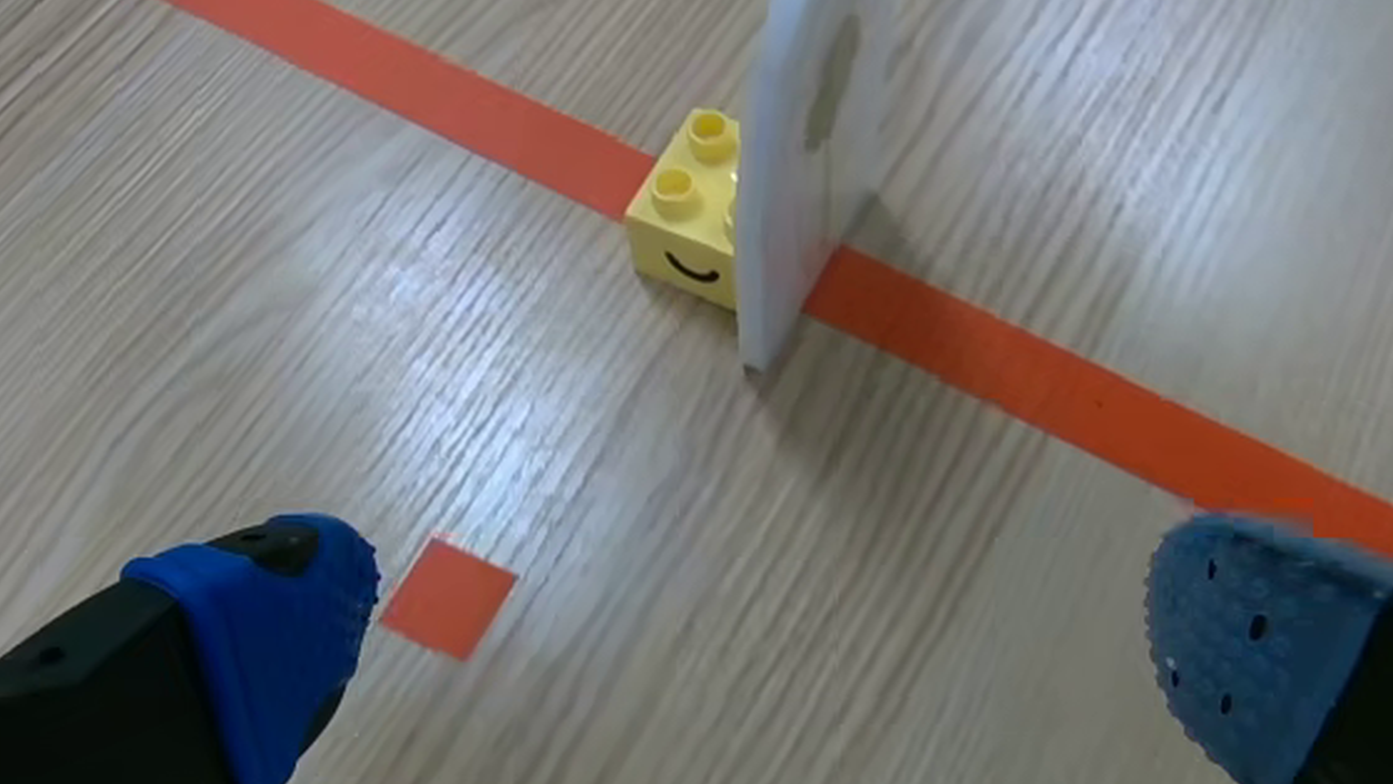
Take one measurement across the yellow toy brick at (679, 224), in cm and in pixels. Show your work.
True size ≈ 3.3 cm
Endpoints: (678, 288), (683, 124)
Size in pixels = √((683 - 678)² + (288 - 124)²) = 164 px
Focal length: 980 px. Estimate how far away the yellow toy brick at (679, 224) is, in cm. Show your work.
Distance = focal length · true size / size in pixels = 980 · 3.3 / 164 = 19.7 cm
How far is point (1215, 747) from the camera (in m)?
0.098
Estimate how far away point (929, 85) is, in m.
0.228
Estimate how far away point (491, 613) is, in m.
0.187
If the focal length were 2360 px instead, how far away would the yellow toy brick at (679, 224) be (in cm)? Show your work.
Distance = focal length · true size / size in pixels = 2360 · 3.3 / 164 = 47.5 cm
